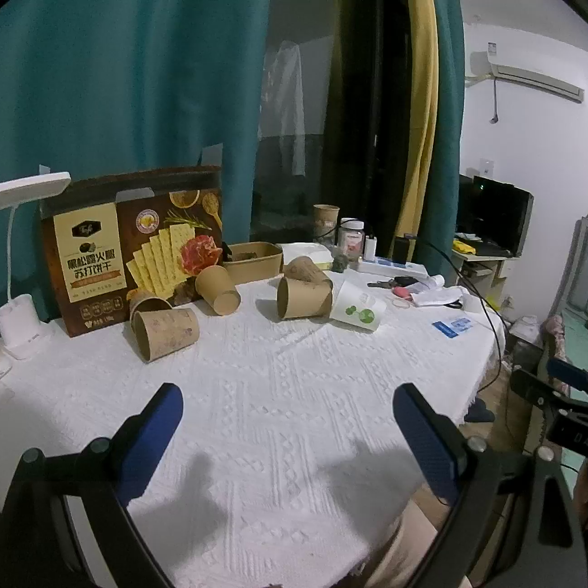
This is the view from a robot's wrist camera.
### Before I pick it up, is the plain brown cup at pixel [218, 290] wider than 1.9 inches?
Yes

### For this image, determine the depth of the white tablecloth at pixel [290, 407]. I need it in inches.
12.6

### How much is the distance from the white tablecloth to the plain brown cup at pixel [218, 290]? I need it in inches.
9.9

### Of the cracker box and the brown printed cup at pixel [167, 334], which sits deeper in the scene?
cracker box

